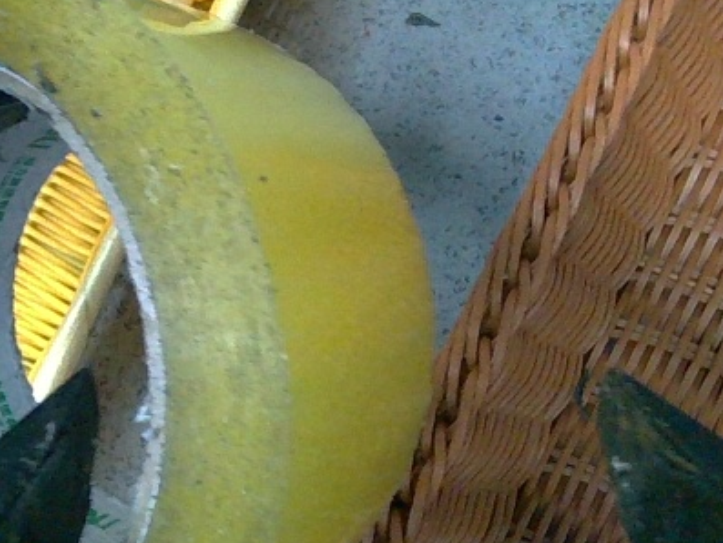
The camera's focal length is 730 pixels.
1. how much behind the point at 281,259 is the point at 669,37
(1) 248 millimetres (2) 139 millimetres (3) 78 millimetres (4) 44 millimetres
2
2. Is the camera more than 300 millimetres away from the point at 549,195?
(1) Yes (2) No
2
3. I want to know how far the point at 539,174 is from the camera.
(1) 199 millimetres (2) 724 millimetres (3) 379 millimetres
1
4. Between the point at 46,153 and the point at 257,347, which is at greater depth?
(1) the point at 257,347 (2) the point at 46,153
2
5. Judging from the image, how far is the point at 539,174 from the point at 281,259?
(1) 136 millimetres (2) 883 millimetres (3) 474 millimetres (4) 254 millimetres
1
